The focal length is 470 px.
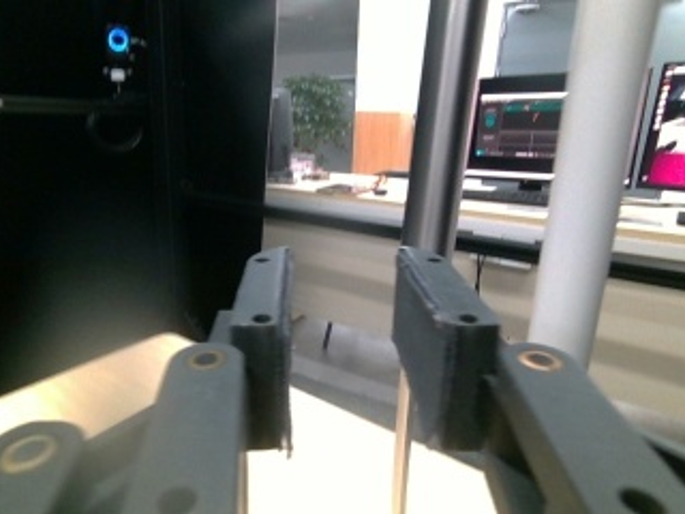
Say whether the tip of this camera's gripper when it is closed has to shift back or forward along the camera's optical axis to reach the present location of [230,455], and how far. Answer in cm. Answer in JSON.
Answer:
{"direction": "back", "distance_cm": 6.2}

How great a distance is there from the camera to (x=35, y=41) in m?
1.196

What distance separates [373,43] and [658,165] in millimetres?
3734

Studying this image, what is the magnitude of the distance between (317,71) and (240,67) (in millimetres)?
3906

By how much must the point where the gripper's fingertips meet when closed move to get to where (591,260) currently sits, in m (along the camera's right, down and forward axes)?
(0.077, -0.005, 0.036)

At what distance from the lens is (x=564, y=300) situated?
0.509 feet

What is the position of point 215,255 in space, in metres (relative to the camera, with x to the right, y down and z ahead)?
(-0.423, -0.003, 1.512)

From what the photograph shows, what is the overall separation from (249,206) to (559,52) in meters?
3.920

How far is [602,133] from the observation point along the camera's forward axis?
0.136 metres

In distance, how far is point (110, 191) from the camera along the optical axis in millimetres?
1471

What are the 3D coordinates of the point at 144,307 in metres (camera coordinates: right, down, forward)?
(-0.722, 0.184, 1.639)

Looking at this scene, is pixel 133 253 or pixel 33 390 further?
pixel 133 253

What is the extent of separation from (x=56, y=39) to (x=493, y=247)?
1297mm

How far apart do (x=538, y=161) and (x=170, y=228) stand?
4.167 feet

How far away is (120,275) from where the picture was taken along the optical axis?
5.087ft

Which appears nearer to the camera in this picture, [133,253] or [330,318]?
[133,253]

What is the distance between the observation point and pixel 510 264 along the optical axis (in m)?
1.414

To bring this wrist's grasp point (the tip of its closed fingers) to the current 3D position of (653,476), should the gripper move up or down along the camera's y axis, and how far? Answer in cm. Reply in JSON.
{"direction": "down", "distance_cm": 1.7}

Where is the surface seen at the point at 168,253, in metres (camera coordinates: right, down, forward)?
(-0.596, -0.011, 1.541)

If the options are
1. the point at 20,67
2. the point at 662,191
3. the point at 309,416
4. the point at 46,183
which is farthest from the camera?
the point at 662,191

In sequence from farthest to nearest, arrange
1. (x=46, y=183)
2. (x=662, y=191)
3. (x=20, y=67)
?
(x=662, y=191)
(x=46, y=183)
(x=20, y=67)

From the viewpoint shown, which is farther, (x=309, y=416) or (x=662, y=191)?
(x=662, y=191)

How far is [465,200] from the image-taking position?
160.7 cm

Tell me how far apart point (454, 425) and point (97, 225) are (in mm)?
1604

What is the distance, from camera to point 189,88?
144.3cm

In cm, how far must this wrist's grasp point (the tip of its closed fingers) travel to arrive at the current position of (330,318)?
167.2

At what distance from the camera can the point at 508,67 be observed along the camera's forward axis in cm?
443.6
